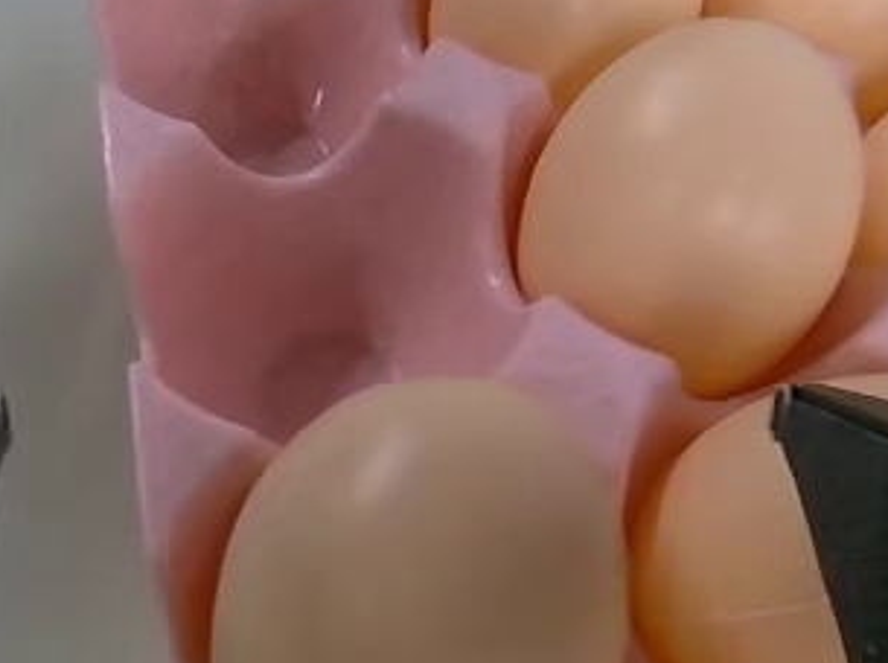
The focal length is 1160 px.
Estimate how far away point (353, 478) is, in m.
0.10
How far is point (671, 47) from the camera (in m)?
0.13
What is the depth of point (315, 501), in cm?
9.6
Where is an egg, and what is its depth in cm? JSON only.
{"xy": [423, 577], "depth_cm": 9.2}
